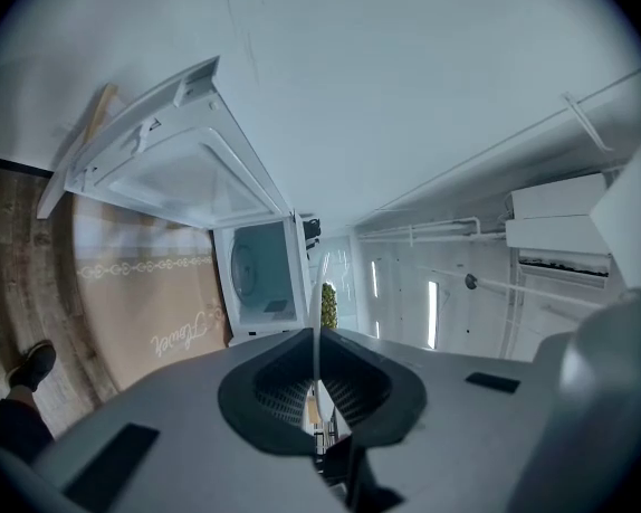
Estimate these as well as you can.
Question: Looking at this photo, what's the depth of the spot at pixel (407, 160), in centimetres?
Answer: 86.8 cm.

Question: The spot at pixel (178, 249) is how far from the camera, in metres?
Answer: Depth: 0.294 m.

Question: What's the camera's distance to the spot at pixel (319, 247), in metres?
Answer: The spot at pixel (319, 247) sits about 6.226 m away.

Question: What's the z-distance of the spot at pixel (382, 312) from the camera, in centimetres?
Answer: Roughly 578.2 cm.

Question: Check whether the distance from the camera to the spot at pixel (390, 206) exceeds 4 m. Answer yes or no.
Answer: No

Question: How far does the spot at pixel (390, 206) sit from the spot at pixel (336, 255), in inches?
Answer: Best guess: 153.9 in.

